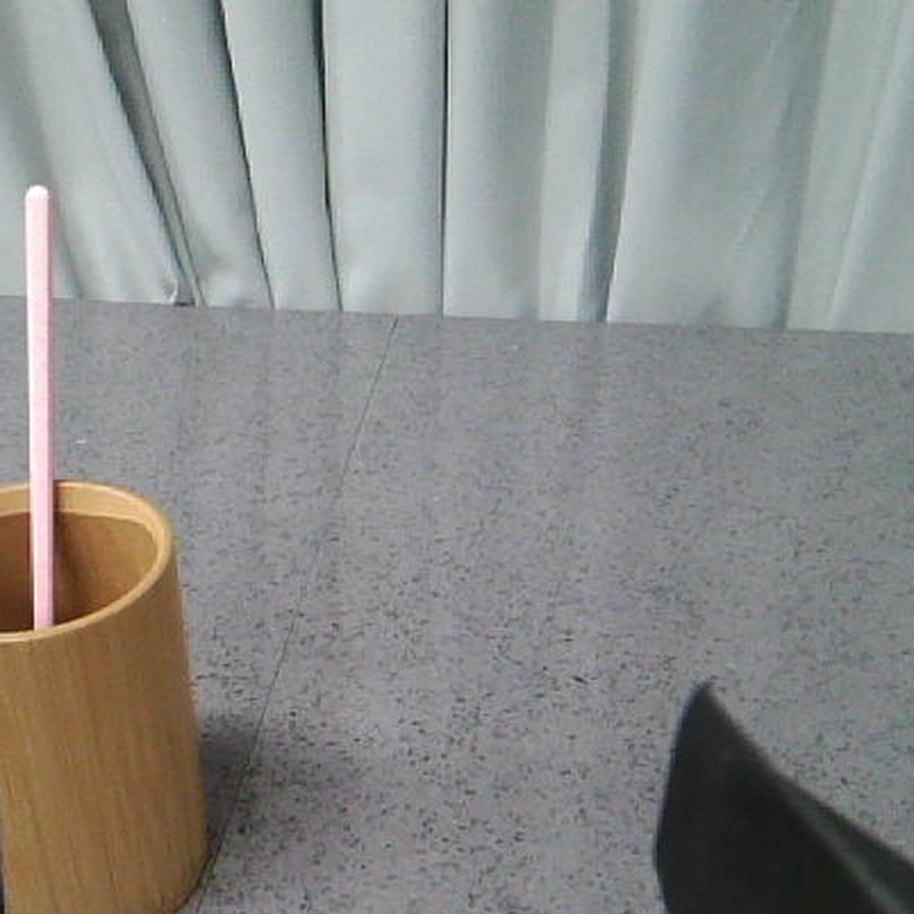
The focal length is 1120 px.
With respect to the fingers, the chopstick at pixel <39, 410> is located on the left.
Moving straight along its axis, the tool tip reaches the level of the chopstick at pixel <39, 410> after 23 centimeters.
